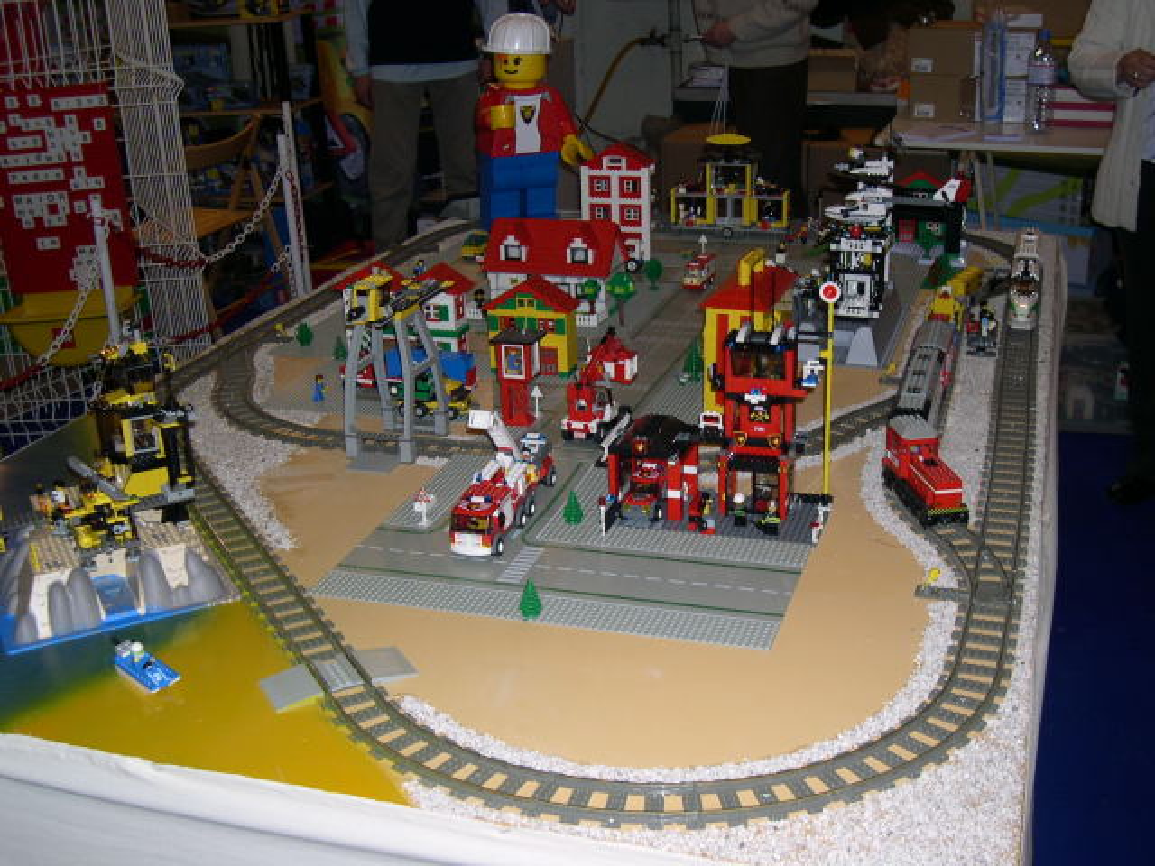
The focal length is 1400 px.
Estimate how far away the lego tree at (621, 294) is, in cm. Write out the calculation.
Endpoints: (609, 279), (624, 325)
Actual size ~ 8.8 cm
Apparent size = sqrt((624 - 609)**2 + (325 - 279)**2) = 48 px
Distance = focal length * actual size / apparent size = 1400 * 8.8 / 48 = 256.7 cm
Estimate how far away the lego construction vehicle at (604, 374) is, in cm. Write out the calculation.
Endpoints: (624, 342), (565, 440)
Actual size ~ 16.5 cm
Apparent size = sqrt((624 - 565)**2 + (440 - 342)**2) = 114 px
Distance = focal length * actual size / apparent size = 1400 * 16.5 / 114 = 202.6 cm
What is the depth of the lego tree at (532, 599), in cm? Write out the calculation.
Endpoints: (527, 580), (534, 620)
Actual size ~ 4.2 cm
Apparent size = sqrt((534 - 527)**2 + (620 - 580)**2) = 41 px
Distance = focal length * actual size / apparent size = 1400 * 4.2 / 41 = 143.4 cm
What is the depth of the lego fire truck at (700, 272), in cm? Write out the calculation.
Endpoints: (698, 253), (698, 291)
Actual size ~ 7.4 cm
Apparent size = 291 - 253 = 38 px
Distance = focal length * actual size / apparent size = 1400 * 7.4 / 38 = 272.6 cm
